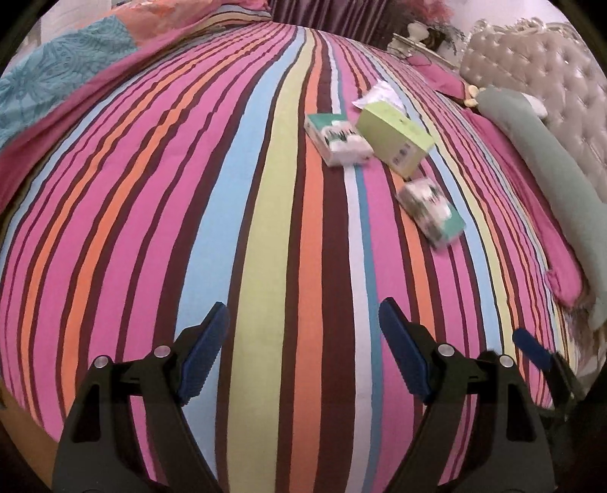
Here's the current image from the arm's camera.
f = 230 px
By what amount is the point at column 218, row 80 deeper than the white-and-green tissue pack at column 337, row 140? 67mm.
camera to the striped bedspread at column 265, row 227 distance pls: 172mm.
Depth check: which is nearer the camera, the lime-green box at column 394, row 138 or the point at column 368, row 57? The lime-green box at column 394, row 138.
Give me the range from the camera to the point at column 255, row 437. 102mm.
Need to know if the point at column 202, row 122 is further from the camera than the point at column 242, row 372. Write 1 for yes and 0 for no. 1
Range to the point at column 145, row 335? 115mm.
